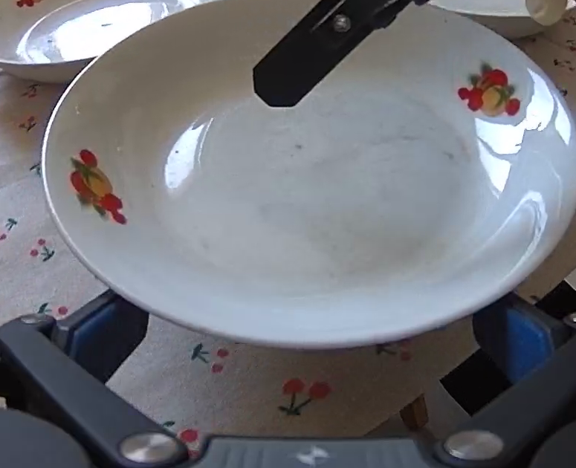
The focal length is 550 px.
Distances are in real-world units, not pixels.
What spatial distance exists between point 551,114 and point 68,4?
1.115 feet

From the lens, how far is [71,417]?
0.227ft

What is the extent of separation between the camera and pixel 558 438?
0.060 m

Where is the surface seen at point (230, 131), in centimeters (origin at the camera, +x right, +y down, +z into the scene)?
(-2.1, -3.7, 19.9)

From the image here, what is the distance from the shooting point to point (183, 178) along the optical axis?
0.183 metres

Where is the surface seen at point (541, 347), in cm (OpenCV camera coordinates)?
(4.9, 2.4, 10.0)

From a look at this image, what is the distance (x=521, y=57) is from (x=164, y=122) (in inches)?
5.25

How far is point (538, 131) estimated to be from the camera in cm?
16.6

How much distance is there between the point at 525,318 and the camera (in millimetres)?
110

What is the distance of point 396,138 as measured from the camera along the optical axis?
0.196 meters

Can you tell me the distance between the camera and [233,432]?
163 mm

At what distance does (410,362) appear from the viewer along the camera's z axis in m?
0.176

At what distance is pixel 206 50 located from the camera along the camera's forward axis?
0.212 metres

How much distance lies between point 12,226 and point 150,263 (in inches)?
4.61

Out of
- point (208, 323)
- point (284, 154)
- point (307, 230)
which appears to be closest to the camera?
point (208, 323)

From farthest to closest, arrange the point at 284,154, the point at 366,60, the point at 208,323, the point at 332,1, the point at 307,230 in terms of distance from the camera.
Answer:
the point at 366,60, the point at 284,154, the point at 307,230, the point at 332,1, the point at 208,323

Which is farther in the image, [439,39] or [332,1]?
[439,39]

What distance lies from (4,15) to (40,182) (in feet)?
0.546

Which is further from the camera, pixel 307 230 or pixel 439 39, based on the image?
pixel 439 39

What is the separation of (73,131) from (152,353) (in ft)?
0.259

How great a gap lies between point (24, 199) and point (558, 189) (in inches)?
8.57

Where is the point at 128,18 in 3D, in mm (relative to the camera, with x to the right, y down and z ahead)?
(-108, -140, 339)

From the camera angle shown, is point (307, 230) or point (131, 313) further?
point (307, 230)
